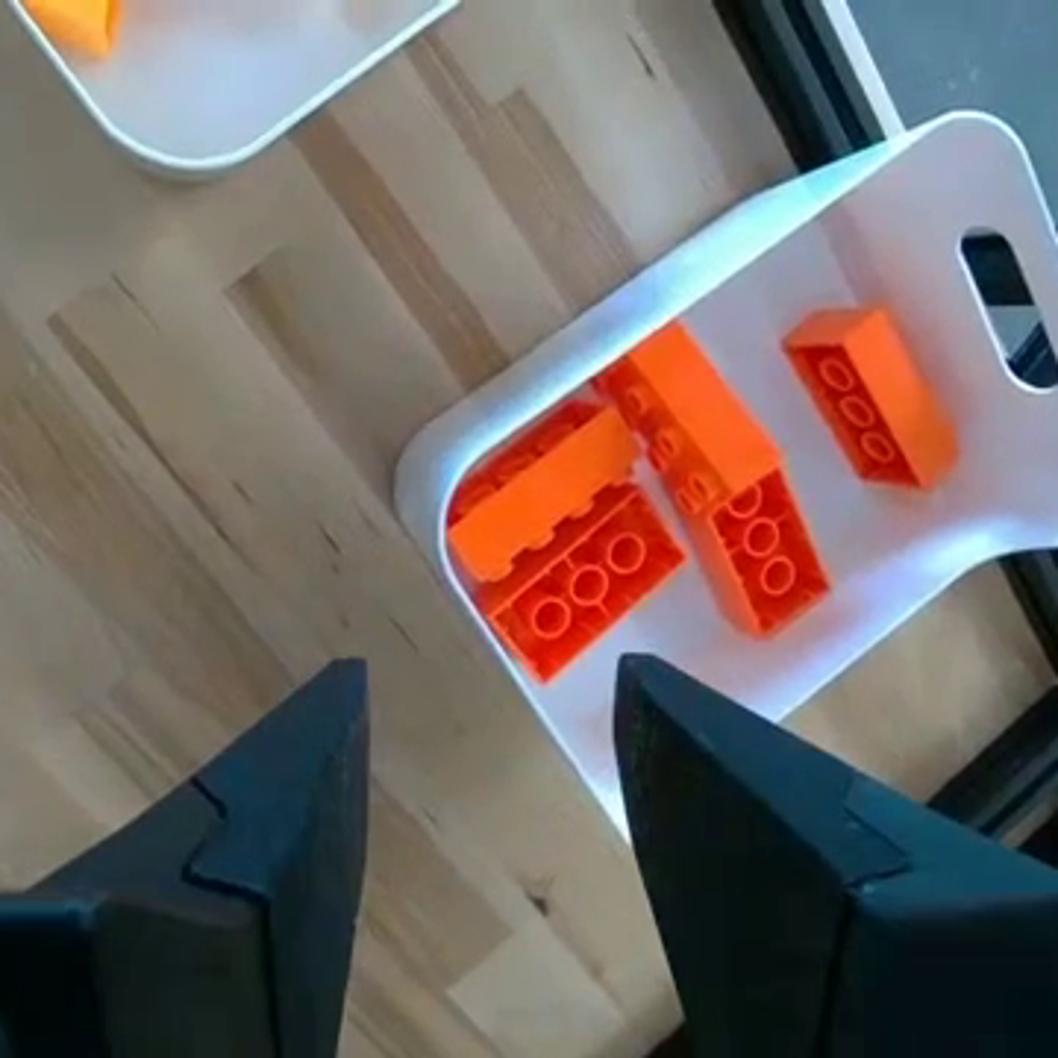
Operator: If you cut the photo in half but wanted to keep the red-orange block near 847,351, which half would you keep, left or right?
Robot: Right.
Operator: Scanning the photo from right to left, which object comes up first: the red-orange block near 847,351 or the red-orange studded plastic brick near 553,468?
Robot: The red-orange block.
